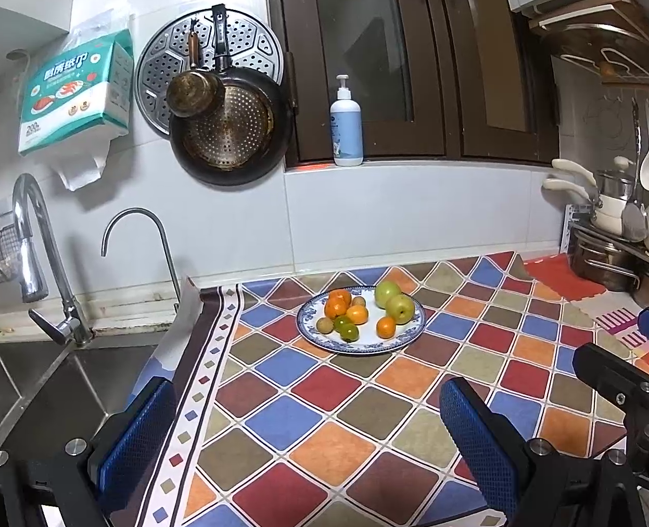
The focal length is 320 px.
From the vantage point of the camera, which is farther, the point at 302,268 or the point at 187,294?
the point at 302,268

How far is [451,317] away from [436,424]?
0.815 ft

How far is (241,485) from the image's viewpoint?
9.86 inches

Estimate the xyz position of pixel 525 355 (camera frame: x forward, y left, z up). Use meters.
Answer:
(0.400, -0.306, -0.132)

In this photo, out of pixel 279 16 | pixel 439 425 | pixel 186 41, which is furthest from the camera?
pixel 279 16

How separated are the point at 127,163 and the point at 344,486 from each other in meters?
0.654

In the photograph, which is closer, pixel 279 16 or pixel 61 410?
pixel 61 410

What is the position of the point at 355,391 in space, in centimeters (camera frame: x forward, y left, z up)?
(37.8, -4.1, -16.1)

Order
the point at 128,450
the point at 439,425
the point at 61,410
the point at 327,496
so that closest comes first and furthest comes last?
the point at 128,450, the point at 327,496, the point at 439,425, the point at 61,410

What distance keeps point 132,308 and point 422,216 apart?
0.669 meters

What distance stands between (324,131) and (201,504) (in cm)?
66.2

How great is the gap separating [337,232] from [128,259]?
0.453m

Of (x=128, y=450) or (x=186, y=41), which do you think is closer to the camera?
(x=128, y=450)

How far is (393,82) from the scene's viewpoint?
625 millimetres

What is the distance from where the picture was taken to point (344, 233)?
64.6 cm

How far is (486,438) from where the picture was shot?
0.072 metres

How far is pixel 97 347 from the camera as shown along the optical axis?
0.530 m

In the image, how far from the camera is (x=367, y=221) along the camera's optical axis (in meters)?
0.642

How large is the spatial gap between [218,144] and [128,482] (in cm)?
54.3

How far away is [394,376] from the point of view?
0.399 metres

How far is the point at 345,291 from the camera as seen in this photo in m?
0.577

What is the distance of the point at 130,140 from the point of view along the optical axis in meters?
0.518

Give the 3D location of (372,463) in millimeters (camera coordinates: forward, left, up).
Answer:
(273, -51, -199)
